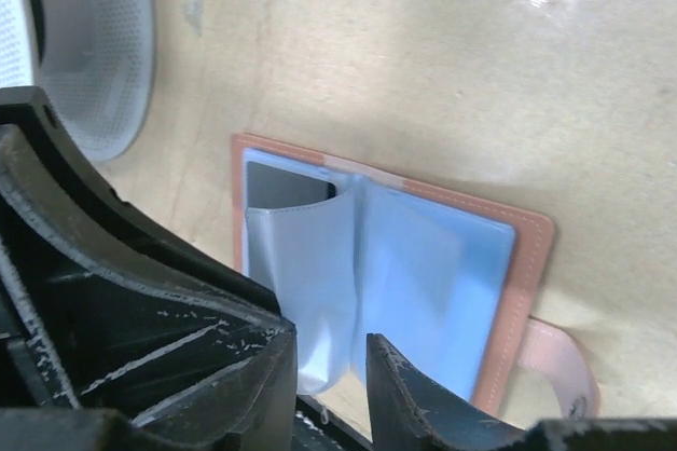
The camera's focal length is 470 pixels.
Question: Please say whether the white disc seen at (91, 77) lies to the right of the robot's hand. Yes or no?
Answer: No.

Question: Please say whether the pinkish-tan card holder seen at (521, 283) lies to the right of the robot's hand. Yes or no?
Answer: Yes.

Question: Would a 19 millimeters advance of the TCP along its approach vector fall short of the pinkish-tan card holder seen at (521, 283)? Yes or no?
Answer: Yes.

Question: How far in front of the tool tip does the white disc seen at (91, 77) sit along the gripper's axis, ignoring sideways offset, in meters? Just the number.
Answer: 0.215

